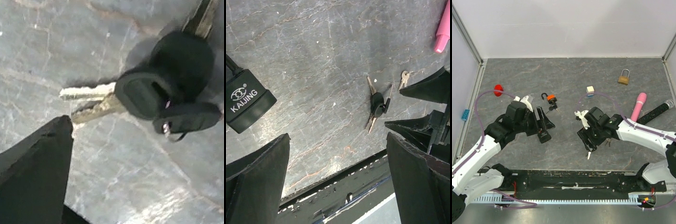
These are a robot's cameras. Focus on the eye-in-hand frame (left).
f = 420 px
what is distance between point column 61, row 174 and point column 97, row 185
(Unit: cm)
10.2 cm.
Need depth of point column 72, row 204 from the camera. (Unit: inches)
9.6 in.
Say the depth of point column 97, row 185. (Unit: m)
0.232 m.
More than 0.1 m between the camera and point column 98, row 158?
Yep.
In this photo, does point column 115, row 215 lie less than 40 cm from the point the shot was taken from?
Yep.
